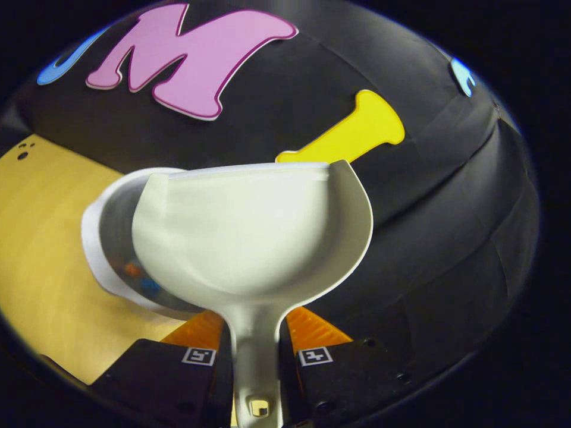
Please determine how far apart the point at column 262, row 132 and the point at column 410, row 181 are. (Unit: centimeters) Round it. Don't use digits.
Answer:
Forty centimetres
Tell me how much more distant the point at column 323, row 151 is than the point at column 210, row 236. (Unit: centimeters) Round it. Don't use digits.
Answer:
Twenty-five centimetres
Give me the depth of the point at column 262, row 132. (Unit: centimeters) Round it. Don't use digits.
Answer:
Thirty-seven centimetres
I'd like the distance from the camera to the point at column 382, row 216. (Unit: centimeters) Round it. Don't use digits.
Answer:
Forty-seven centimetres
